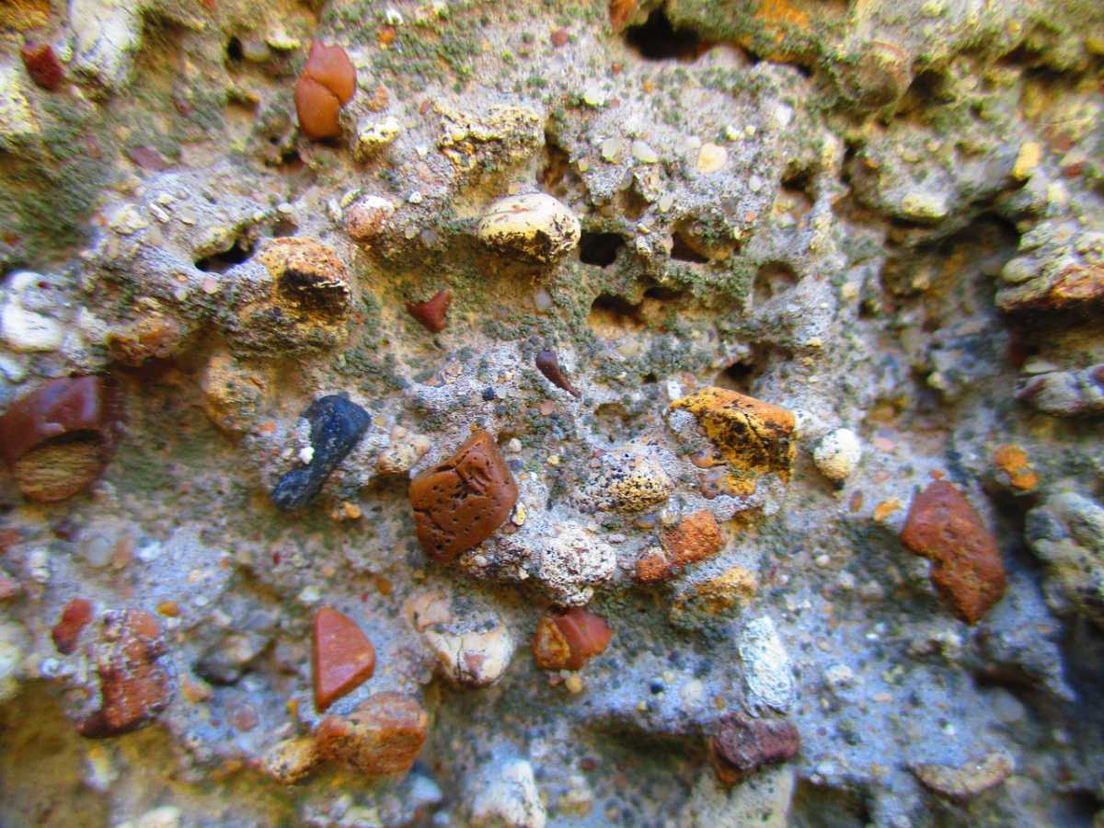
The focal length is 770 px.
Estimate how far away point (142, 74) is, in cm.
11.9
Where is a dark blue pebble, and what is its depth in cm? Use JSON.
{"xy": [327, 447], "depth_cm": 11.8}
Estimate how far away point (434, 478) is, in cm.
11.8
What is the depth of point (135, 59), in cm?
11.7
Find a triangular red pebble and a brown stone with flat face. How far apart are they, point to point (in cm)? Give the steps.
Triangular red pebble: pixel (339, 657), depth ≈ 12.1 cm
Brown stone with flat face: pixel (956, 550), depth ≈ 12.7 cm
Gap across the image ≈ 10.2 cm
Depth gap = 12.7 - 12.1 = 0.6 cm
Total distance = sqrt(gap across the image^2 + depth gap^2) = sqrt(10.2^2 + 0.6^2) = 10.2 cm
